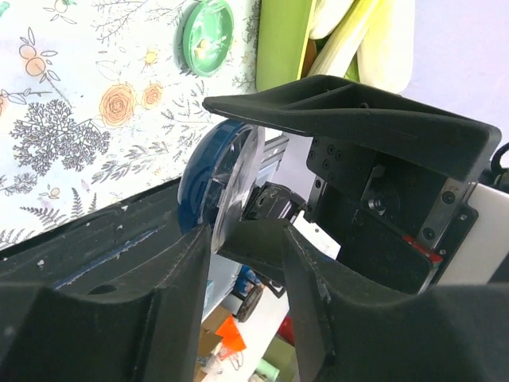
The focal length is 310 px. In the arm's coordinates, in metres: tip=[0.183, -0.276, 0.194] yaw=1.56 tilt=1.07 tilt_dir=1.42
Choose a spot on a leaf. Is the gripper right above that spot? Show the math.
Leaf: at (17, 99)
Where the gripper would land: (218, 217)
Offset right in the picture ≈ 0.008 m, after correcting for the viewing angle (in raw pixels, the point is left of the landing spot)
Offset up in the picture ≈ 0.001 m
Picture right, in the arm's axes = (cos(yaw), sin(yaw)) = (cos(1.56), sin(1.56)) = (0.011, 1.000)
Picture up, in the arm's axes = (-sin(yaw), cos(yaw)) = (-1.000, 0.011)
Move = offset right × picture right + offset up × picture up = 0.008 × (0.011, 1.000) + 0.001 × (-1.000, 0.011) = (-0.001, 0.008) m
Goal = tip + move = (0.183, -0.276) + (-0.001, 0.008) = (0.182, -0.268) m
Distance to move = √((-0.001)² + 0.008²) = 0.008 m
Lined up (within 0.02 m)? 0.008 < 0.02, so yes
